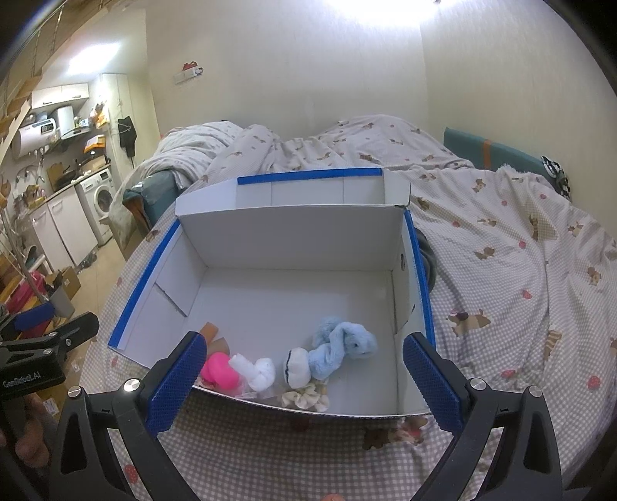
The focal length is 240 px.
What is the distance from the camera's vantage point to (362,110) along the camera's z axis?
141.1 cm

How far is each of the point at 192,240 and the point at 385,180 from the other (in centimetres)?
40.1

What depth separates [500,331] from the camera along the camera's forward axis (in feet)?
0.854

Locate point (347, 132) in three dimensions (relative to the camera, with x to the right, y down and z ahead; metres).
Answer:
(0.230, -0.763, 1.178)

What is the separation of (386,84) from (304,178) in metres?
1.494

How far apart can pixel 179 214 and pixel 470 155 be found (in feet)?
4.695

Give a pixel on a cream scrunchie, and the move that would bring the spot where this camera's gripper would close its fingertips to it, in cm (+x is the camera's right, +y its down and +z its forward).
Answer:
(307, 399), offset (-0.1, 10.9, 10.3)

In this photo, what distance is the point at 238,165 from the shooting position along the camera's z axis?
852mm

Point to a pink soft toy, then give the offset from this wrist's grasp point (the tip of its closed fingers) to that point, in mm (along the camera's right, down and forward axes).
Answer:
(220, 368), offset (-106, 86, 126)

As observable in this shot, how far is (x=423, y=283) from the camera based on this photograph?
199 mm

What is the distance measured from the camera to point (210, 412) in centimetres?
23.8

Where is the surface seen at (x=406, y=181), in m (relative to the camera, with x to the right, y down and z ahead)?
(0.133, -0.115, 0.283)

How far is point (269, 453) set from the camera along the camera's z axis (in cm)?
19.4

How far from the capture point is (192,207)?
1.220ft

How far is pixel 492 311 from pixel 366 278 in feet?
0.734

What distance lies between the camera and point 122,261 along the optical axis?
167.5cm

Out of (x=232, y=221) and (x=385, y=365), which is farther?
(x=232, y=221)

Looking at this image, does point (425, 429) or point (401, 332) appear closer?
point (425, 429)

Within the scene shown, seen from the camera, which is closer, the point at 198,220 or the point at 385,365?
the point at 385,365
